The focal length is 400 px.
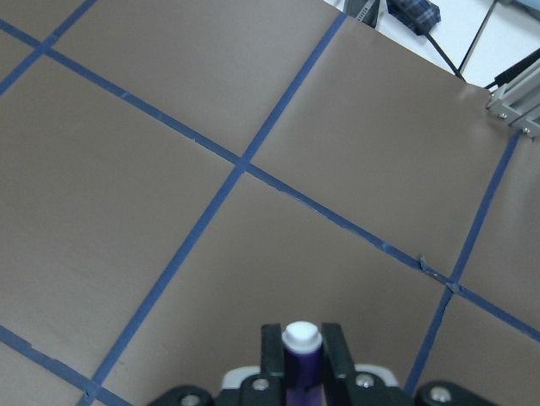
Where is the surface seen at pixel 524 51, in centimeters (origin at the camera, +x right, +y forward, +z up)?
(38.0, 59.7, 22.7)

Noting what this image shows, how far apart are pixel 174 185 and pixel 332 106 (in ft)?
0.631

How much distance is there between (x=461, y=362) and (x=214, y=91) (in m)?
0.366

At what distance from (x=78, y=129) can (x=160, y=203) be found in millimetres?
111

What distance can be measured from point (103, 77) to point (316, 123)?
0.746 feet

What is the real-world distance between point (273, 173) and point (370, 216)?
0.108 metres

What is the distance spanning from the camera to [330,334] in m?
0.138

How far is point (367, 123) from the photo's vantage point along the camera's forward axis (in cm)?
44.3

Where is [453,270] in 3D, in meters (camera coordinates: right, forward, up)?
(0.186, 0.405, -0.069)

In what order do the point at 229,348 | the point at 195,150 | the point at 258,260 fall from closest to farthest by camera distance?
the point at 229,348 → the point at 258,260 → the point at 195,150

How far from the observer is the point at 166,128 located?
16.01 inches

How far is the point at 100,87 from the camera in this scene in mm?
409

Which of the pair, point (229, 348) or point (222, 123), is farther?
point (222, 123)

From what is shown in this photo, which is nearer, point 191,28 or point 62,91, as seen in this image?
point 62,91

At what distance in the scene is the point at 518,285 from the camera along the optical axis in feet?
1.347

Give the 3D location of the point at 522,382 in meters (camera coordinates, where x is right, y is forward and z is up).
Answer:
(0.242, 0.381, -0.172)

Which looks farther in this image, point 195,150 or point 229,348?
point 195,150

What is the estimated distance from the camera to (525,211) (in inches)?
17.27

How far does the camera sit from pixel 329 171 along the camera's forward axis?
0.419m

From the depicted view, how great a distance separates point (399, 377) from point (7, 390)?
1.094 ft

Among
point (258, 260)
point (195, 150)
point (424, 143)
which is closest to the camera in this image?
point (258, 260)

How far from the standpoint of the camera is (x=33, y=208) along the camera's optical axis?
0.364 m

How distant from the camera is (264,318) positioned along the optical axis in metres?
0.364
